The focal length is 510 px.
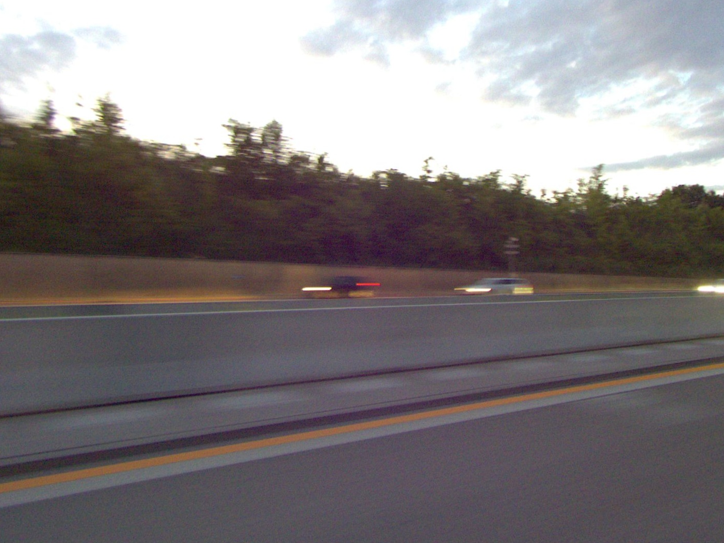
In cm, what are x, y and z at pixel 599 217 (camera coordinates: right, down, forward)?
(2937, -641, 6194)

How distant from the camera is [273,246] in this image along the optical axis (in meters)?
37.6

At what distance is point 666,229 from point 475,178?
1005 inches

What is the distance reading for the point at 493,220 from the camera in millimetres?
51939

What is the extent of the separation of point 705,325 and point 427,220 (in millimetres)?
36782

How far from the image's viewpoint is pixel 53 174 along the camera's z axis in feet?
121

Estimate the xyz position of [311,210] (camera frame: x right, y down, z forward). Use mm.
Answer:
(-4103, -4785, 41572)

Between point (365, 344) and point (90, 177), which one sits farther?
point (90, 177)

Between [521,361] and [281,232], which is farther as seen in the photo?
[281,232]

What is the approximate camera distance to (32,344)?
4793 millimetres

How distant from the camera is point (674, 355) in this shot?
8196 mm

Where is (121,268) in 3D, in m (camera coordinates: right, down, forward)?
(-14.51, -0.17, 30.99)

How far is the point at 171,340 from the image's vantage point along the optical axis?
544 centimetres

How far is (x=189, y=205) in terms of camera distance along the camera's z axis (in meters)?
37.2

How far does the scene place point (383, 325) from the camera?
6.70 meters

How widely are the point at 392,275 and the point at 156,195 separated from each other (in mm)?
17819

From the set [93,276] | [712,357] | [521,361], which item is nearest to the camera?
[521,361]

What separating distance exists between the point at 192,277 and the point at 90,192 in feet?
31.0

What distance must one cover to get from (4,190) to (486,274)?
3533 cm

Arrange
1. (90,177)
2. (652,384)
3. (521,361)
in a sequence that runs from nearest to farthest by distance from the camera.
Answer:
(652,384), (521,361), (90,177)

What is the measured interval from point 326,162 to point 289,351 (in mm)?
40466

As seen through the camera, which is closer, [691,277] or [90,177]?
[90,177]

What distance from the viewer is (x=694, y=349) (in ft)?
28.9
